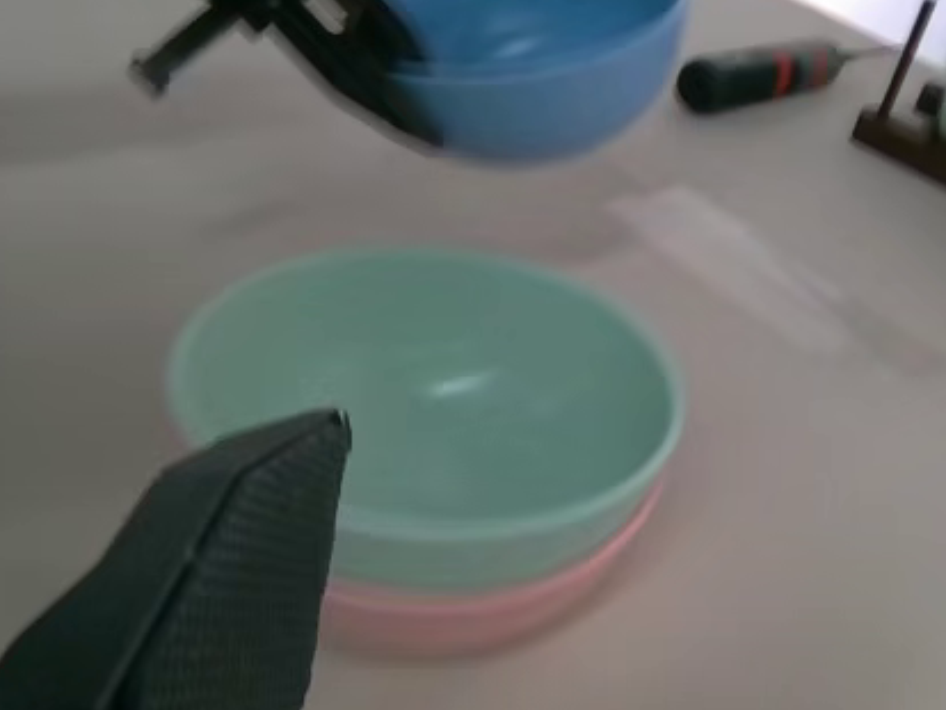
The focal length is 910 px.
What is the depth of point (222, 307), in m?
0.248
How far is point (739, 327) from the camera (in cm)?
40.0
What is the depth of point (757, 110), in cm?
60.4
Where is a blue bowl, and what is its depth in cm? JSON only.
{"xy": [515, 21], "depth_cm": 40.2}
